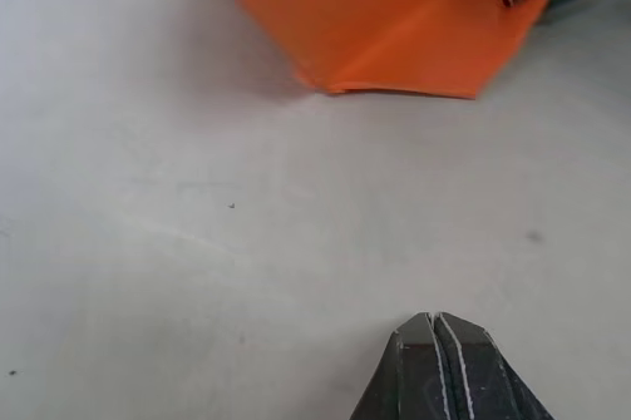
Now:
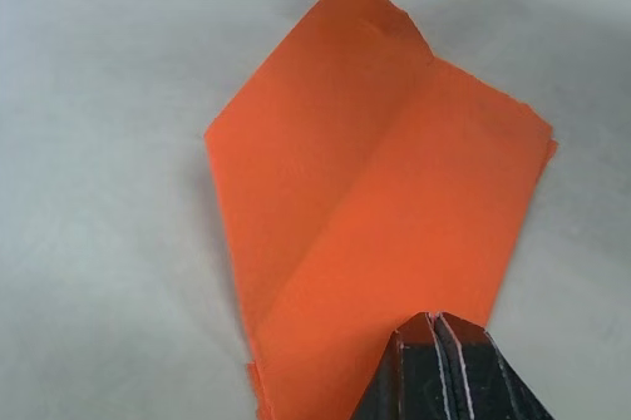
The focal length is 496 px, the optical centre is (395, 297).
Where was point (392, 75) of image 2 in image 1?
out of view
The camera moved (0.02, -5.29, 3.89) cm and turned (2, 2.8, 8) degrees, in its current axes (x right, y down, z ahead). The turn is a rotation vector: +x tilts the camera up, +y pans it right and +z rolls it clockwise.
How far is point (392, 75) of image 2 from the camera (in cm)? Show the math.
In image 1: out of view, so can't triangulate
Depth ≈ 13.2 cm
